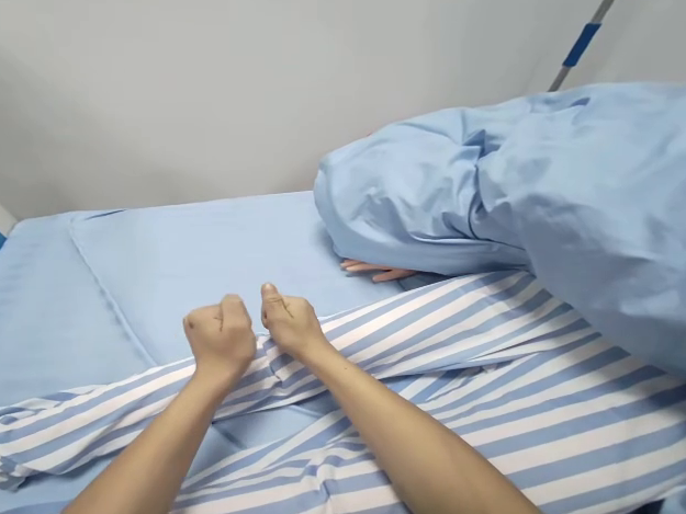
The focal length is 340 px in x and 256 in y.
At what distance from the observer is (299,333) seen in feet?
1.06

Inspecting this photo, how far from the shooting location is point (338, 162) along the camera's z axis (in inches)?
23.13

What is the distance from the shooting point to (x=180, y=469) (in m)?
0.20

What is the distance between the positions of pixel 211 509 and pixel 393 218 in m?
0.48

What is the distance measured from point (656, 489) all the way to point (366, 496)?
9.72 inches

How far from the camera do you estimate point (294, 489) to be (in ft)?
0.81

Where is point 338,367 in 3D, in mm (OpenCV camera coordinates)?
(-4, 135, 300)

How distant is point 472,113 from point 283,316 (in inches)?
17.59

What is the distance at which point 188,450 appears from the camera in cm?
20.9

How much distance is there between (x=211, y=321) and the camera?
26.9 centimetres

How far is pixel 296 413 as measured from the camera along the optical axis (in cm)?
37.9

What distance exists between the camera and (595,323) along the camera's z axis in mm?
381

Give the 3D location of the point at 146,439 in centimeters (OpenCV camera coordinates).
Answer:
(-14.0, 17.1, 19.8)

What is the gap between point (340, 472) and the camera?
26.7 centimetres

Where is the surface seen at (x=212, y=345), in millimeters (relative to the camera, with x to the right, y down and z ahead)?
(-109, 96, 259)

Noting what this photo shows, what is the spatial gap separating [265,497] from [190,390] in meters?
0.14
